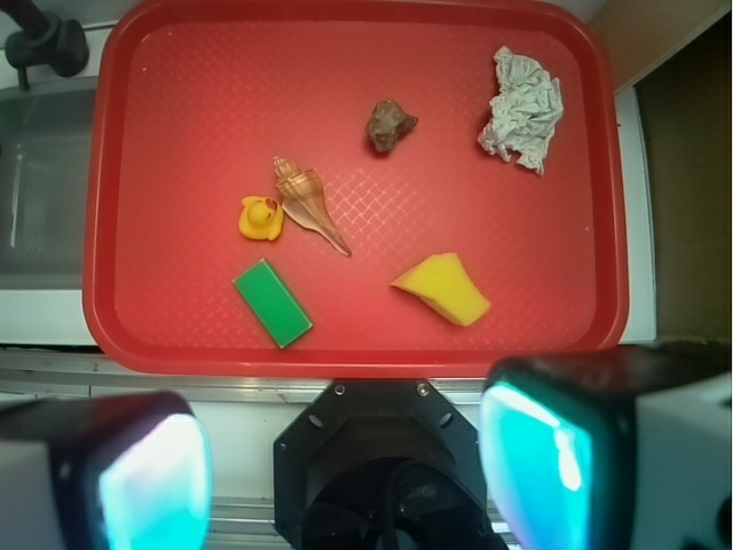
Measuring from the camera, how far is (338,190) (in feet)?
0.96

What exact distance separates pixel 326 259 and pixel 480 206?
12.7 cm

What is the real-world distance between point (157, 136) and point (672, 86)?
416 mm

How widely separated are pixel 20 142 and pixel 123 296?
16.7 centimetres

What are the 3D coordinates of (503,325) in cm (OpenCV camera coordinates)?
(12.1, 3.5, 29.1)

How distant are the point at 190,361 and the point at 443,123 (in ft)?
0.88

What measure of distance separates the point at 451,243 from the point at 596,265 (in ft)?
0.39

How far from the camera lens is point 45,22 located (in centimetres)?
26.1

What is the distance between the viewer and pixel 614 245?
283mm

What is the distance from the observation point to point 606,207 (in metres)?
0.29

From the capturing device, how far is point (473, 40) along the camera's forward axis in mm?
304

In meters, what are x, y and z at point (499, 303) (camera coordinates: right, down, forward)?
(0.118, 0.018, 0.292)

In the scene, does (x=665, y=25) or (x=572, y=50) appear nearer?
(x=665, y=25)

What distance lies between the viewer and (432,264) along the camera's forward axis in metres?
0.27

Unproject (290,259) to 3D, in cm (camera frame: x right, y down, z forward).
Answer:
(-4.4, -1.6, 29.0)

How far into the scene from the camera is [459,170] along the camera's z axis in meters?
0.30

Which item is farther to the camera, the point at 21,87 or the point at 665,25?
the point at 21,87

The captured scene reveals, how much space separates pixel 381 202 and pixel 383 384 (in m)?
0.14

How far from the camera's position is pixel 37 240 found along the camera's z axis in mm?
290

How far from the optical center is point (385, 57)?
301 mm

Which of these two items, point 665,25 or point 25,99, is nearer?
point 665,25
